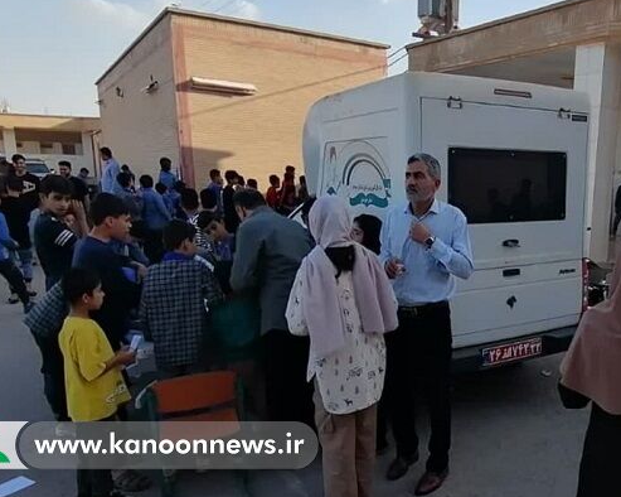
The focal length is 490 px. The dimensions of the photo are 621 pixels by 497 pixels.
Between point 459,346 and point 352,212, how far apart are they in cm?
134

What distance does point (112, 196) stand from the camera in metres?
3.11

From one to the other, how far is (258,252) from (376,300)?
94cm

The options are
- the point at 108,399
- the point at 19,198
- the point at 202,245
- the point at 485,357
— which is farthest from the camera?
the point at 19,198

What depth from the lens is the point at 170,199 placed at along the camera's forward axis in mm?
9918

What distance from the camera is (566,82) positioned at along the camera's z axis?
997cm

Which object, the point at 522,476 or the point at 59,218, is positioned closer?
the point at 522,476

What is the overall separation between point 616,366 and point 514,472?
1.84 meters

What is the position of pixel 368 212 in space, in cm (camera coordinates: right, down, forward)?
(45, -28, 379)

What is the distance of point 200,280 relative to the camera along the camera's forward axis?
3121mm

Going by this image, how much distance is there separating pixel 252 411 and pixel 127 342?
1.04m

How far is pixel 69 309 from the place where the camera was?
2970mm

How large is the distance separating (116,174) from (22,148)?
108 ft

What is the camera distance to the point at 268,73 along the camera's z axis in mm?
14443

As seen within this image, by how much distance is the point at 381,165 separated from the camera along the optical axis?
3491 mm

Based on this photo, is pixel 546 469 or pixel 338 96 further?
pixel 338 96

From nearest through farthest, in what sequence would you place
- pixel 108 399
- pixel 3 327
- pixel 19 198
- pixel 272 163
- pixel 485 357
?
pixel 108 399
pixel 485 357
pixel 3 327
pixel 19 198
pixel 272 163

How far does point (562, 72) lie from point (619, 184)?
3.49m

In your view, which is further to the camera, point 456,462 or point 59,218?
point 59,218

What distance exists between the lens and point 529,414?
3.80m

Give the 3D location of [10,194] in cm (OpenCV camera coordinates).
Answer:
(-466, -86, 809)

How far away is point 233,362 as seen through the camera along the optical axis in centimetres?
348

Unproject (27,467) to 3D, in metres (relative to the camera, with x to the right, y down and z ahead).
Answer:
(-1.84, 1.42, 3.49)
